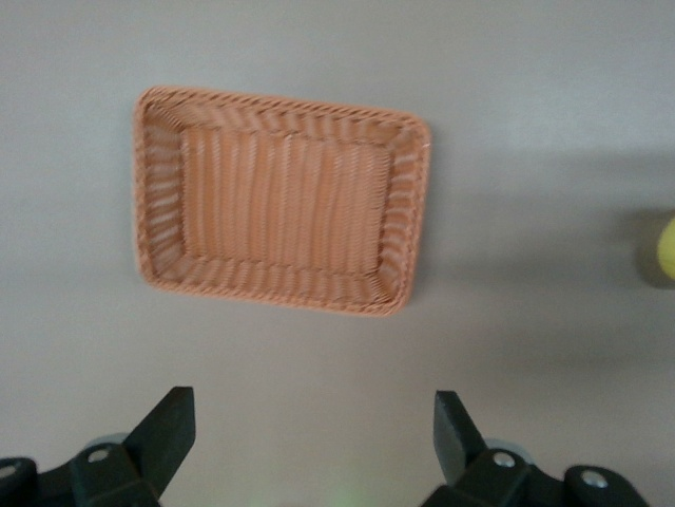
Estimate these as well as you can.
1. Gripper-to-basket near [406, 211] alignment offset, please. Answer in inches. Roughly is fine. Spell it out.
four inches to the right / three inches up
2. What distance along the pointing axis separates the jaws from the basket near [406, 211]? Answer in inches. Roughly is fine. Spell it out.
thirteen inches
